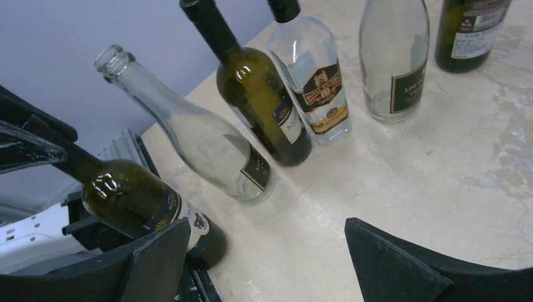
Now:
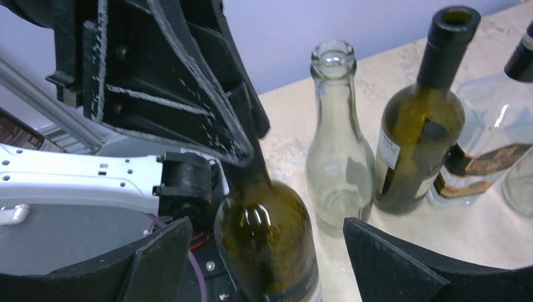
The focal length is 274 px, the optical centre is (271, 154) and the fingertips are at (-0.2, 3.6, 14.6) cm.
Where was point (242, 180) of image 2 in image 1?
[75, 169]
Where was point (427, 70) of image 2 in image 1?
[209, 41]
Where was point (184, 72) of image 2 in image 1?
out of view
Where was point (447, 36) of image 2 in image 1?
[194, 10]
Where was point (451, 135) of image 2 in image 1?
[270, 80]
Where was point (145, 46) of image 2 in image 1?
out of view
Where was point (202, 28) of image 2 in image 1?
out of view
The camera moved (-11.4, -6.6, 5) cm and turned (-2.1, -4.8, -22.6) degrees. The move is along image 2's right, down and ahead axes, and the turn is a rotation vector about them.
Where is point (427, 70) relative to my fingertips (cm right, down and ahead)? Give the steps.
Same point in image 1: (209, 41)
Lens distortion: small
Corrected for the turn = (209, 41) rotated by (2.1, 4.8, 22.6) degrees = (282, 19)
Disparity in x = 282 - 427 = -145 px
Pixels from centre = 282 - 271 = 11 px
Depth = (focal length * move right - pixels from centre * move ahead) / disparity = (274 * (-11.4) - 11 * 5) / (-145) = (-3123.6 - 55) / (-145) = -3178.6 / (-145) = 21.9 cm
Right of the camera ≈ 12.6 cm
Down from the camera ≈ -6.8 cm
Offset = (right, down, depth) - fingertips = (12.6, -6.8, 21.9) - (-0.2, 3.6, 14.6) = (12.8, -10.4, 7.3) cm
Between the fingers? no
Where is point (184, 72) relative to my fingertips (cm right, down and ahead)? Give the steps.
Same point in image 1: out of view, so can't triangulate
Depth by eye ≈ 13.1 cm
Right of the camera = (x - centre x) * depth / focal length = (184 - 271) * 13.1 / 274 = -4.2 cm
Down from the camera = (y - centre y) * depth / focal length = (72 - 154) * 13.1 / 274 = -3.9 cm
Offset = (right, down, depth) - fingertips = (-4.2, -3.9, 13.1) - (-0.2, 3.6, 14.6) = (-4.0, -7.5, -1.5) cm
Between the fingers? no
